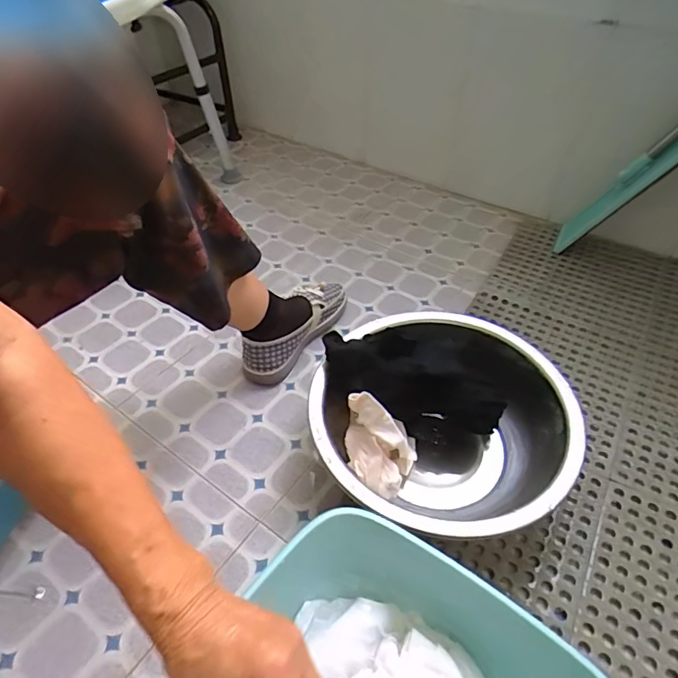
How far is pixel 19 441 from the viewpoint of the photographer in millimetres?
291

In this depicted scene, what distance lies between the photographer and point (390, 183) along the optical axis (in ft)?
4.126

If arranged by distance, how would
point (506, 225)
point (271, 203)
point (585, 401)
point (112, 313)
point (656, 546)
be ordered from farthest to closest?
1. point (271, 203)
2. point (506, 225)
3. point (112, 313)
4. point (585, 401)
5. point (656, 546)

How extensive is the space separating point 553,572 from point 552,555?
0.064 feet

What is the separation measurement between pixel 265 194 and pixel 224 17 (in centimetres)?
70.5

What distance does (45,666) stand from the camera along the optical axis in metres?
0.489

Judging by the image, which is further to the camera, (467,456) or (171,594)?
(467,456)

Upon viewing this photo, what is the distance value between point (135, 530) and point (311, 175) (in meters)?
1.132

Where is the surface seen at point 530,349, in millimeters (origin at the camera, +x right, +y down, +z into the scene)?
(262, 15, 643)

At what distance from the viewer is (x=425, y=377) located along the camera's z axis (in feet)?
1.927

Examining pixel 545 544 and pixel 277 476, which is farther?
pixel 277 476

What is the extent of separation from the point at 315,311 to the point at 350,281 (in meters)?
0.174

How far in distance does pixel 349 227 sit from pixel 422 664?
87.4 centimetres

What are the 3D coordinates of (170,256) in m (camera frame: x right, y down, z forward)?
(-0.174, -0.085, 0.485)

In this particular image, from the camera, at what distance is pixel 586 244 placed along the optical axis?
97.8cm

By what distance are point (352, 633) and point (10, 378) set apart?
14.60 inches

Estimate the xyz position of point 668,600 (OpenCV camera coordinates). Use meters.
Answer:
(0.361, 0.286, 0.516)

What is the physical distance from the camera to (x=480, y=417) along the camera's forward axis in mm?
592

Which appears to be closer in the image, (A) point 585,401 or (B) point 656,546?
(B) point 656,546

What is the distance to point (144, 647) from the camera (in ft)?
1.631

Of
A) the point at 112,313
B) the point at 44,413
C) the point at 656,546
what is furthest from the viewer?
the point at 112,313

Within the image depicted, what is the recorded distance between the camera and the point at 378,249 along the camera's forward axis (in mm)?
1011

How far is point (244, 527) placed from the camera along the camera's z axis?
1.926ft
